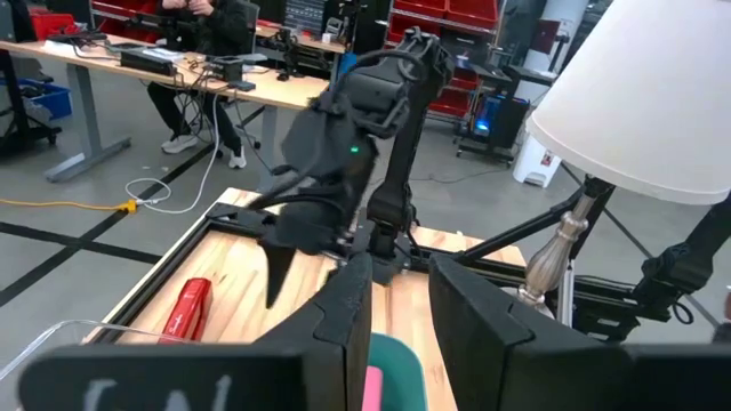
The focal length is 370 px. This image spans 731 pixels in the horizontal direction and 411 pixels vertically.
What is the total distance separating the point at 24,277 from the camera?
1.67 metres

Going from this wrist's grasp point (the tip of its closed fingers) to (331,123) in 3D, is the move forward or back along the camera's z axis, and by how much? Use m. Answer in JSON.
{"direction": "forward", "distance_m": 0.225}

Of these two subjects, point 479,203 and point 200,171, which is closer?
point 200,171

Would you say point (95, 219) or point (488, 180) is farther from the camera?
point (488, 180)

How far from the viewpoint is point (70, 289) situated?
5.458 feet

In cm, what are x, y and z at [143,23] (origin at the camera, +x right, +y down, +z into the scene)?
(-151.8, -125.4, 246.8)

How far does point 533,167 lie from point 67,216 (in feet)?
12.26

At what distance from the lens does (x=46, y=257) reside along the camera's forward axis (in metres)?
1.80

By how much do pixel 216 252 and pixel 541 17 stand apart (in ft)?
14.68

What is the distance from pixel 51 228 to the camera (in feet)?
6.50

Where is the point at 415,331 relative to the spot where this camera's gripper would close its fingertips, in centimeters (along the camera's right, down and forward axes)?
(7.2, 19.6, 53.9)

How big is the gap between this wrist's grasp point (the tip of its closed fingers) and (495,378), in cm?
4.8

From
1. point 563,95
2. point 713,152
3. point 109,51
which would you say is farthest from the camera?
point 109,51

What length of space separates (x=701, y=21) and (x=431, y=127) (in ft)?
15.65

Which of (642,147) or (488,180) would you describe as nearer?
(642,147)

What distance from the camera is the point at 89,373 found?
0.113 feet

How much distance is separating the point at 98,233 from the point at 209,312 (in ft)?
6.20

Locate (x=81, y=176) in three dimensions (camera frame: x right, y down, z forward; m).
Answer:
(-1.930, -0.221, 2.463)

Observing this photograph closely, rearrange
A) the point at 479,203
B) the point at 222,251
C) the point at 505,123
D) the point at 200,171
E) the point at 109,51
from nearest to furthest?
the point at 222,251 < the point at 109,51 < the point at 200,171 < the point at 479,203 < the point at 505,123

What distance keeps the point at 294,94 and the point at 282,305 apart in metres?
1.74

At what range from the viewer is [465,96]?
477.1 cm

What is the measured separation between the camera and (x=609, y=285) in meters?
0.85

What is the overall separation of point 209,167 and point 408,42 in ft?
8.68

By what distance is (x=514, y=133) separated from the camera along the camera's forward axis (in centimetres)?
428.4

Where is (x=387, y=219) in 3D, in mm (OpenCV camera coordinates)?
(38, 21, 739)

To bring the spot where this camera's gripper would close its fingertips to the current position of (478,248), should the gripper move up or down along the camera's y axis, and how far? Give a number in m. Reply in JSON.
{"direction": "down", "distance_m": 0.062}

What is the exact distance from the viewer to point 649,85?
0.40m
